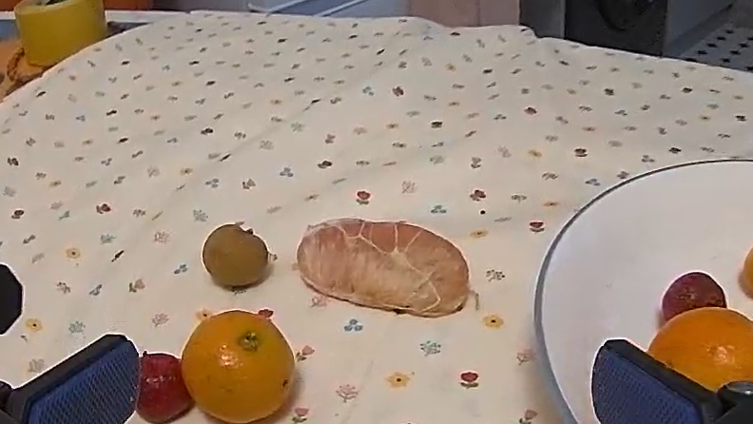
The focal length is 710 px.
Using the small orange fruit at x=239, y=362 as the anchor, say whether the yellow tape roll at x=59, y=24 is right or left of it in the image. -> Left
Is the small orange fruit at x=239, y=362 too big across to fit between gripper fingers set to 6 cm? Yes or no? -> No
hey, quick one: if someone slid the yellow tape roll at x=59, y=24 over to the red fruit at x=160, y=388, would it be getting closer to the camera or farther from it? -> Closer
